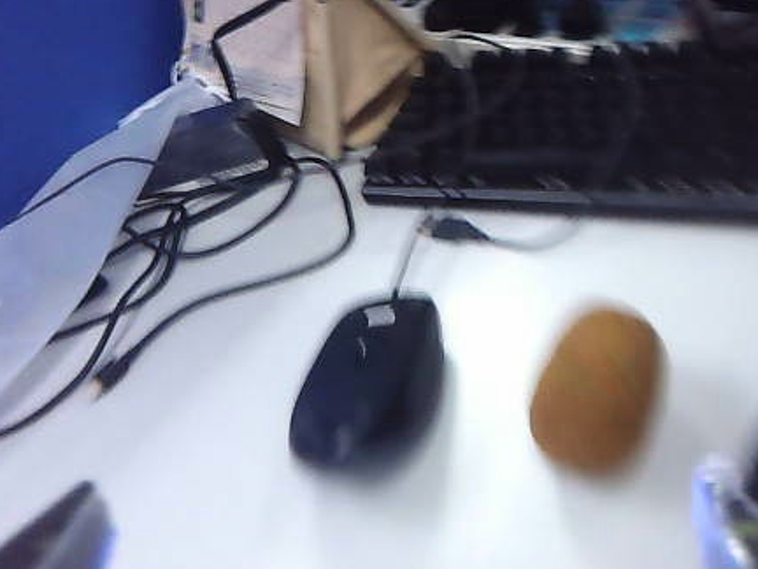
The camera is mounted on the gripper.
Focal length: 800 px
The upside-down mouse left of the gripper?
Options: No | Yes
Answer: Yes
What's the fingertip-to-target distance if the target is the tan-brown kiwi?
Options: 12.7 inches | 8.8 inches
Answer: 8.8 inches
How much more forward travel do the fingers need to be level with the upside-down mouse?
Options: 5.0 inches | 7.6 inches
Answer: 7.6 inches
